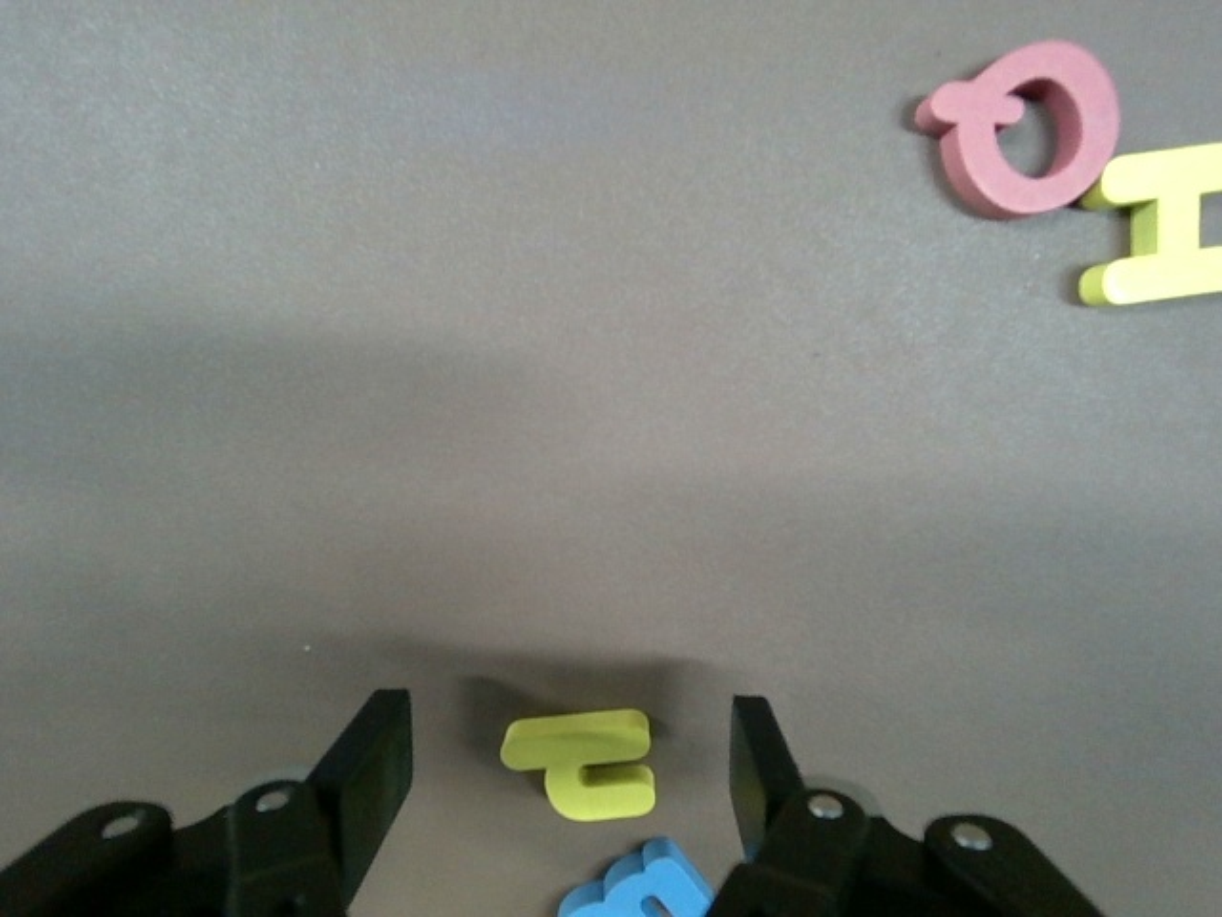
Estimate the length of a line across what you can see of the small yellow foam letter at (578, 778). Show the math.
Actual span: about 2.4 cm
Edge pixels: (573, 712), (582, 821)
Span in the image = sqrt((582 - 573)^2 + (821 - 712)^2) = 109 px
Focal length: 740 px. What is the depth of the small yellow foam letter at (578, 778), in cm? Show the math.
Depth = focal length * actual span / span in the image = 740 * 2.4 / 109 = 16.3 cm
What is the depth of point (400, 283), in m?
0.15
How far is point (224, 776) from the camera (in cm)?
17.0
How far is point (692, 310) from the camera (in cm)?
15.6
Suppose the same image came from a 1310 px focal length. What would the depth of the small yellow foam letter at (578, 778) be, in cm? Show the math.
Depth = focal length * actual span / span in the image = 1310 * 2.4 / 109 = 28.8 cm
